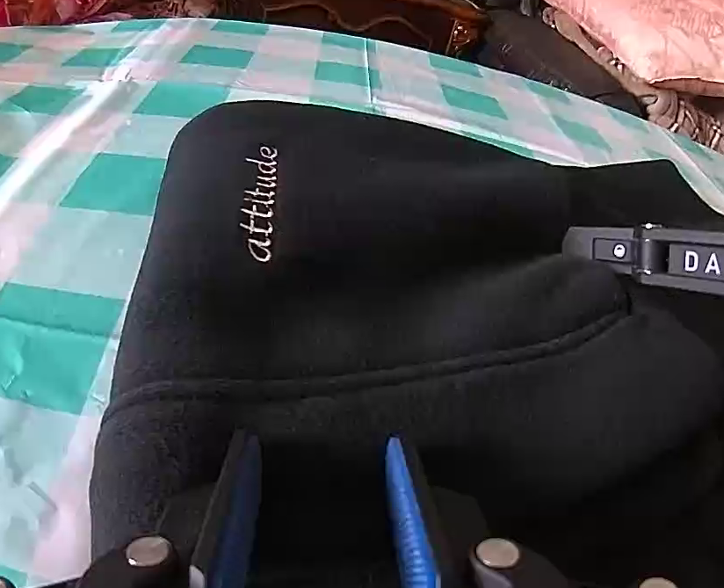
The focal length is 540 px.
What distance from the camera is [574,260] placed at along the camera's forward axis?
0.20 metres

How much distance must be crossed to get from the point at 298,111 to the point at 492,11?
3.553 ft

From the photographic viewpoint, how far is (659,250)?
0.16 m

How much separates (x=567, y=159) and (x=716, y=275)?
296 millimetres

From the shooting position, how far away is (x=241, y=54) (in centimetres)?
44.2

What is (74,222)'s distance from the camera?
0.23 metres

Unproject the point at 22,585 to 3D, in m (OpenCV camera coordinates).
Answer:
(-0.092, 0.079, 0.110)

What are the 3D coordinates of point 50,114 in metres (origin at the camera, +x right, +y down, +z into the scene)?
(-0.209, -0.125, 0.311)

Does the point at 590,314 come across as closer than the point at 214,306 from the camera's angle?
No

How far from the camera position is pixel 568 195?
0.781 ft

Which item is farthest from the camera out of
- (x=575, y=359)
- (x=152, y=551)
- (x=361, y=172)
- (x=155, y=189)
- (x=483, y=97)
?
(x=483, y=97)

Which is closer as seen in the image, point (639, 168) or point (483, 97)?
point (639, 168)

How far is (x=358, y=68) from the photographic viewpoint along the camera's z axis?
0.46 meters

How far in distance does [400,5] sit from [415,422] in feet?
3.61

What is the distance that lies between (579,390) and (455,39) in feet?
3.65

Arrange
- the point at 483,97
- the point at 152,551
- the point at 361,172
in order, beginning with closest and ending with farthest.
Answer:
the point at 152,551
the point at 361,172
the point at 483,97

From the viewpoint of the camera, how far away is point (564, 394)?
0.15 m

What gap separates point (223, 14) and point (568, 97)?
78.3cm

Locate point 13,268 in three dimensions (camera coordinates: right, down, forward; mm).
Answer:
(-149, -13, 199)

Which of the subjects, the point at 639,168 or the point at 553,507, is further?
the point at 639,168

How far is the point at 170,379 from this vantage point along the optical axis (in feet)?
0.43

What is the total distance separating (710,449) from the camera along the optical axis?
158 mm

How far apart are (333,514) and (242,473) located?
35 mm
